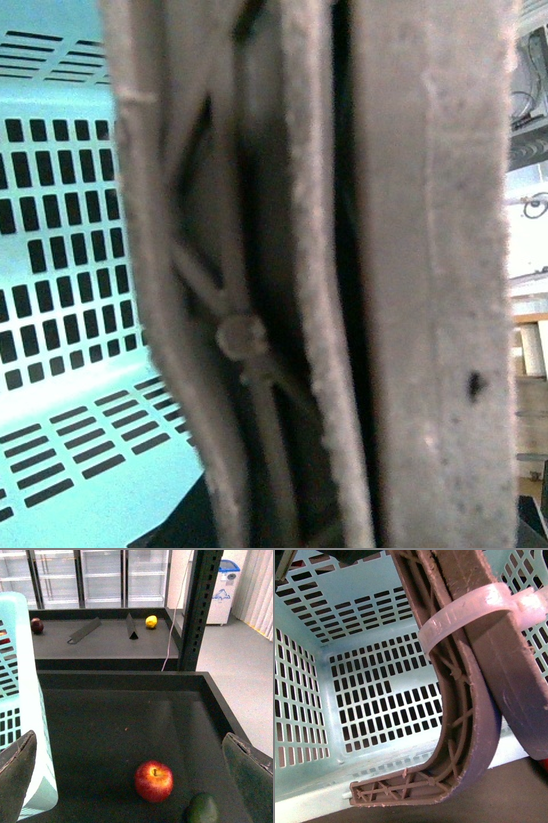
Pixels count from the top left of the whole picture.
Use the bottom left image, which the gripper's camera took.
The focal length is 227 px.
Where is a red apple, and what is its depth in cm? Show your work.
Location: (153, 780)
Endpoints: (135, 772), (171, 790)
Apparent span = √((171 - 135)² + (790 - 772)²) = 40 px
Actual span ≈ 8.1 cm
Depth = focal length × actual span / apparent span = 227 × 8.1 / 40 = 46.0 cm
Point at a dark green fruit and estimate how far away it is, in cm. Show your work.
Location: (203, 808)
Endpoints: (186, 808), (217, 808)
Apparent span = 217 - 186 = 31 px
Actual span ≈ 5.7 cm
Depth = focal length × actual span / apparent span = 227 × 5.7 / 31 = 41.7 cm
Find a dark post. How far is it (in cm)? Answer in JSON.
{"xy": [199, 607], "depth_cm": 68.9}
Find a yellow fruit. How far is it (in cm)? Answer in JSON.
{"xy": [151, 622], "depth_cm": 134.9}
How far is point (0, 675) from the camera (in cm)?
38.6
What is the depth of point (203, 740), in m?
0.630
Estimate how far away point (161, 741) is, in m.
0.629
